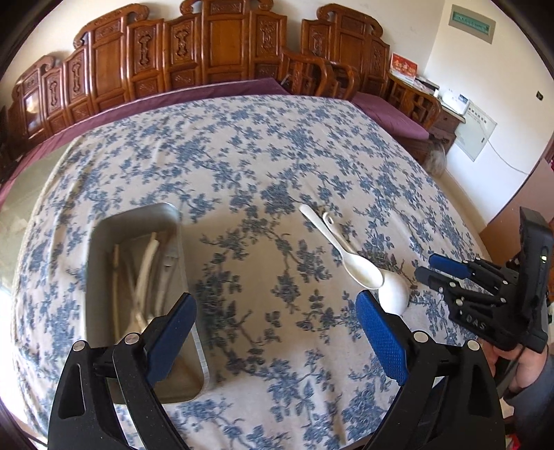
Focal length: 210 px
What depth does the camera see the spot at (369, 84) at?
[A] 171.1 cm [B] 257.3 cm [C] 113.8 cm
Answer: [C] 113.8 cm
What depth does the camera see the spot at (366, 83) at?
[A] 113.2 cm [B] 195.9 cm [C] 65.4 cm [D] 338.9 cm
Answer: [A] 113.2 cm
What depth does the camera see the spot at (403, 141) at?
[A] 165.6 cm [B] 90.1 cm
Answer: [B] 90.1 cm
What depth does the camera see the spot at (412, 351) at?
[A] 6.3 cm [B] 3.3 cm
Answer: [A] 6.3 cm
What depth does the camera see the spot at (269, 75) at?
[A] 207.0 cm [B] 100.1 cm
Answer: [B] 100.1 cm
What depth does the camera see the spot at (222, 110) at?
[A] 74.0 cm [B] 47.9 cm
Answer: [B] 47.9 cm
